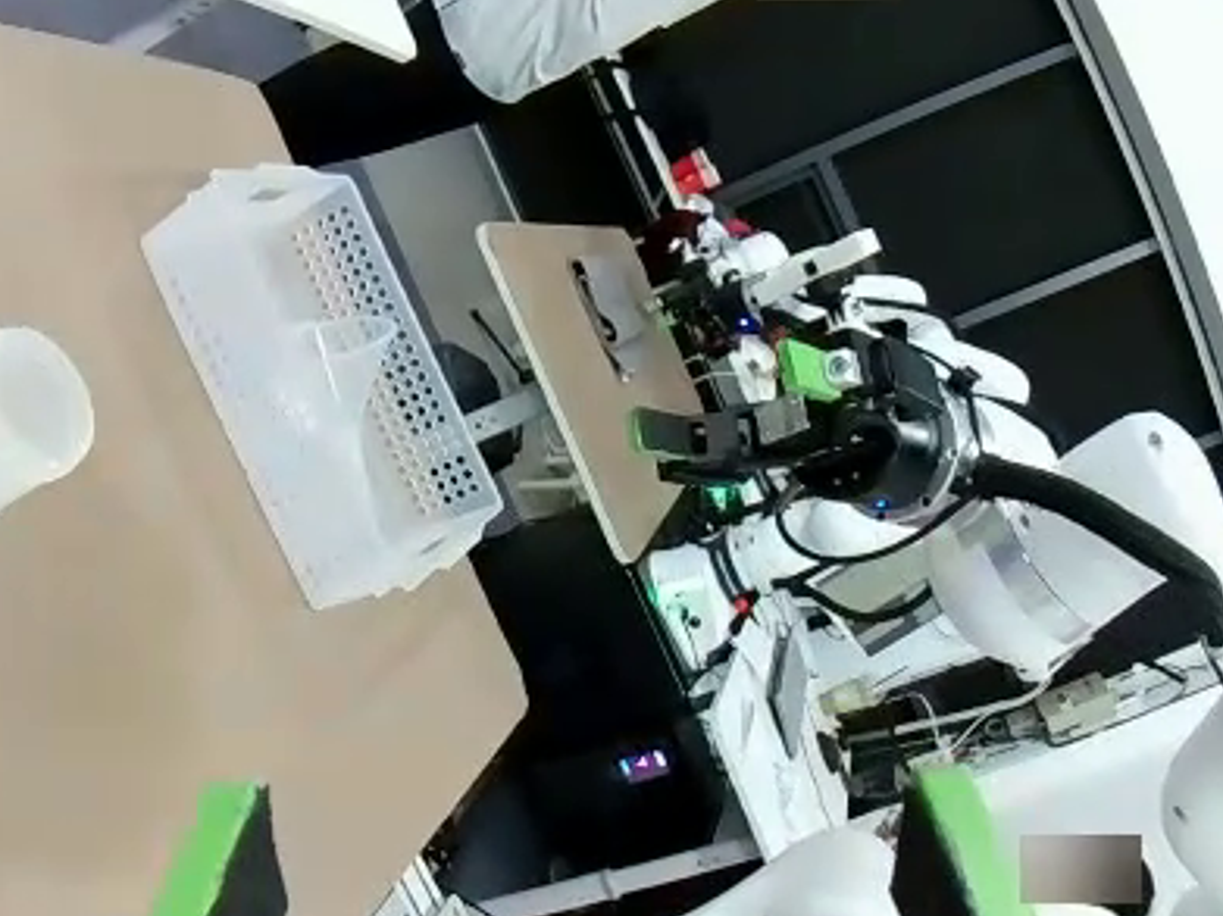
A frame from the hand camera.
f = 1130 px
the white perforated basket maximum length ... 29cm
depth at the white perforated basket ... 67cm
